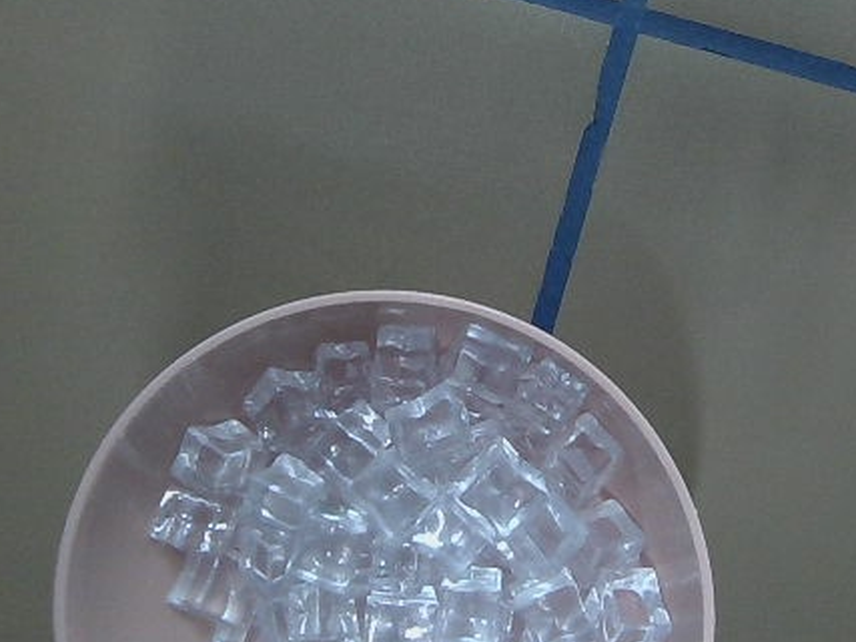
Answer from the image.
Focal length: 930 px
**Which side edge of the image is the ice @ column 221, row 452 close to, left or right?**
left

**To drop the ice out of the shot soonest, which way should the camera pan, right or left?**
right

